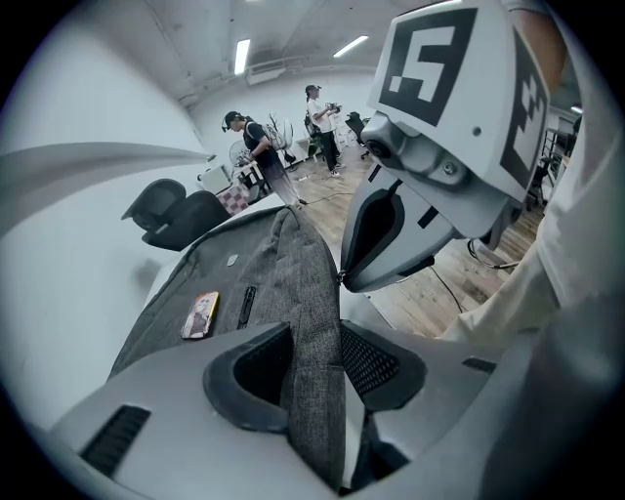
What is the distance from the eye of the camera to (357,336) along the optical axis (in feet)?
0.240

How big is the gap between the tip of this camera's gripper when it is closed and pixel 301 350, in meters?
0.030

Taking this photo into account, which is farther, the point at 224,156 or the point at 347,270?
the point at 224,156

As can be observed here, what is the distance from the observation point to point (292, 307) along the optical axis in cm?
11.3

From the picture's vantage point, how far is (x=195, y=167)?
1.994m

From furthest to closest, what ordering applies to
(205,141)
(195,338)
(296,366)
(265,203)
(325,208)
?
1. (205,141)
2. (325,208)
3. (265,203)
4. (195,338)
5. (296,366)

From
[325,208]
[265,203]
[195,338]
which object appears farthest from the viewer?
[325,208]

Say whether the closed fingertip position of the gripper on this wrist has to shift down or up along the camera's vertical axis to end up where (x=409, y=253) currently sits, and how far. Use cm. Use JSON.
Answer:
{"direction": "up", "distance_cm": 5.2}

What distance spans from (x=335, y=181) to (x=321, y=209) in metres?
0.928

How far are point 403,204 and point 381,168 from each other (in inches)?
1.62

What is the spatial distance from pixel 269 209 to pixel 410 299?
976 mm

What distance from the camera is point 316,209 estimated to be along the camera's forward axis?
1.916 m

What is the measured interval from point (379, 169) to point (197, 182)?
274.1 cm

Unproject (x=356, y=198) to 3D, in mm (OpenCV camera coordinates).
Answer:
(41, -49, 131)

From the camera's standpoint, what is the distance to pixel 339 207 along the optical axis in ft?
5.854

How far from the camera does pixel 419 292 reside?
2.676ft

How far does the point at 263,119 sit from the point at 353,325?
190.35 inches

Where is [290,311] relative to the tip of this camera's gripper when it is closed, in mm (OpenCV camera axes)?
(-26, -5, 2)

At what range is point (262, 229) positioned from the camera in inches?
9.43

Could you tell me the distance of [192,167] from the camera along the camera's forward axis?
1864mm

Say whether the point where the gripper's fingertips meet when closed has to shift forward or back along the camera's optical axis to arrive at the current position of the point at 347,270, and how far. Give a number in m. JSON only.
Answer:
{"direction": "forward", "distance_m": 0.024}

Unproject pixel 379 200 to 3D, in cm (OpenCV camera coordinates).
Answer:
(5.3, -4.0, 10.7)

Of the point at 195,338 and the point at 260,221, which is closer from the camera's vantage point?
the point at 195,338

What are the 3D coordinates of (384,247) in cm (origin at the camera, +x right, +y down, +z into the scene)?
(5.1, -0.2, 10.0)

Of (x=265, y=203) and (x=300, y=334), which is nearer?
(x=300, y=334)

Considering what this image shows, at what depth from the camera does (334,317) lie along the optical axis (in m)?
0.098

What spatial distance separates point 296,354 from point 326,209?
6.102 feet
